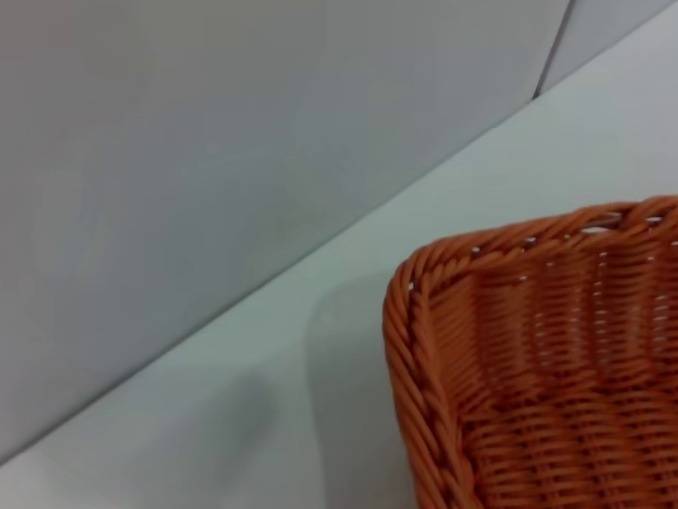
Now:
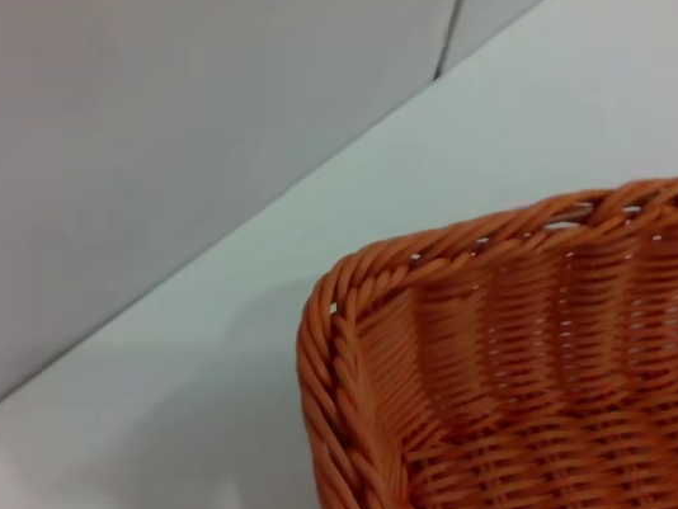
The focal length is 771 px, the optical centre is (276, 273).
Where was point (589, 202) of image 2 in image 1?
[618, 212]
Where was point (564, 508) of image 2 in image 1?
[592, 465]
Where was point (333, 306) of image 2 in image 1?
[411, 284]
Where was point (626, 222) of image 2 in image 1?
[649, 229]
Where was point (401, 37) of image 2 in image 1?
[466, 74]
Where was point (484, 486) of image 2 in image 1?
[525, 445]
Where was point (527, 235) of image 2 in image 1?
[567, 236]
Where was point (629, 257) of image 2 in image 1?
[651, 258]
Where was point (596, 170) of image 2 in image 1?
[631, 191]
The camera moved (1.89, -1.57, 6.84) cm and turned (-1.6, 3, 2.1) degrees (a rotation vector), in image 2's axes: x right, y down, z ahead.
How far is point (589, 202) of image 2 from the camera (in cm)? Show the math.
Same point in image 1: (618, 212)
Lens distortion: small
With the camera's turn undone = (618, 212) rotated by (1.6, -3, -2.1) degrees = (569, 180)
Disparity in y = 180 - 202 = -22 px
Pixels from centre = 180 - 273 = -93 px
Depth = (focal length · move down - pixels from centre · move ahead) / disparity = (771 · (-1.57) - (-93) · 6.84) / (-22) = (-1210.47 - (-636.12)) / (-22) = -574.35 / (-22) = 26.1 cm
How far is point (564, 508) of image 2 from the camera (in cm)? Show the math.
Same point in image 1: (592, 465)
Lens distortion: small
With the camera's turn undone = (592, 465) rotated by (1.6, -3, -2.1) degrees = (550, 428)
Disparity in y = 428 - 508 = -80 px
Pixels from centre = 428 - 273 = 155 px
Depth = (focal length · move down - pixels from centre · move ahead) / disparity = (771 · (-1.57) - 155 · 6.84) / (-80) = (-1210.47 - 1060.2) / (-80) = -2270.67 / (-80) = 28.4 cm
